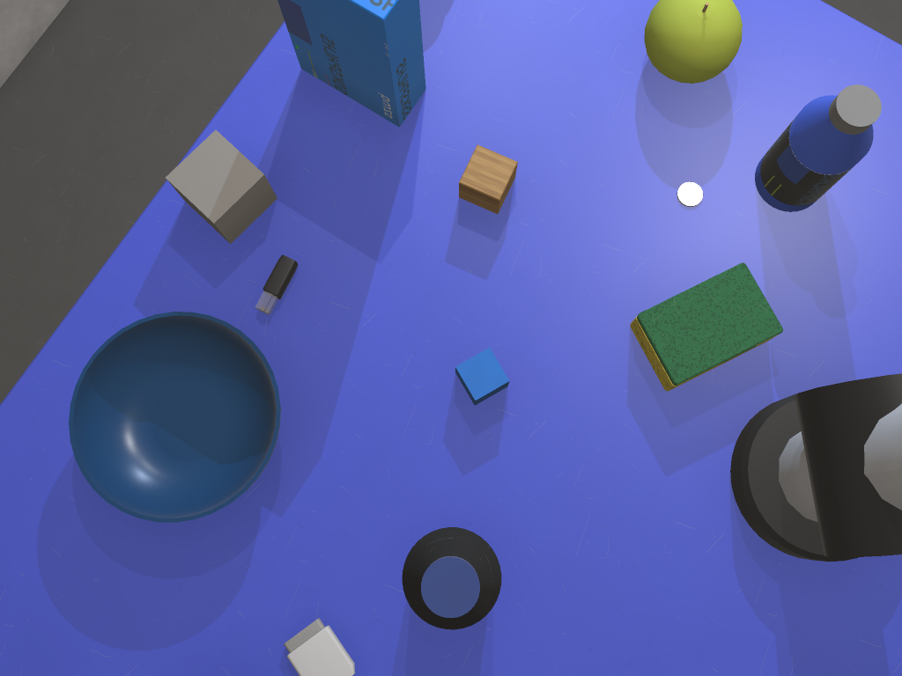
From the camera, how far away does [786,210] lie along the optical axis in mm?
760

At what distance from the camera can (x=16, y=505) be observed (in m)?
0.721

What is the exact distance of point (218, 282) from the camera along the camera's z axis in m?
0.754

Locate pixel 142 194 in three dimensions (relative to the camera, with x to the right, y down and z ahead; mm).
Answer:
(-565, -263, 1743)

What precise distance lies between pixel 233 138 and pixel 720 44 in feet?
1.280

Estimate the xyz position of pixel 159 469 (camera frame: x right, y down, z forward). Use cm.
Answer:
(-22.0, 10.0, 72.1)

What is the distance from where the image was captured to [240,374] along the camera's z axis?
0.729 meters

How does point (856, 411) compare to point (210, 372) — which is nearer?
point (856, 411)

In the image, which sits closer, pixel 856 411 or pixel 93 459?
pixel 856 411

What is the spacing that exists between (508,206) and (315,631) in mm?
358

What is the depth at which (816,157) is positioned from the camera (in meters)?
0.667

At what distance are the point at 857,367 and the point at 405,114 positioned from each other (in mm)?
407

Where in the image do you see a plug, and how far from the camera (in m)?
(319, 652), 0.688 m

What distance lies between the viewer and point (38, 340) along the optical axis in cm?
169.1

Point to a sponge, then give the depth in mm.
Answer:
(706, 326), 707 mm

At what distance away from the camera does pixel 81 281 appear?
1712mm

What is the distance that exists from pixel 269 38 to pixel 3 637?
4.437 feet

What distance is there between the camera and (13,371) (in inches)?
66.17
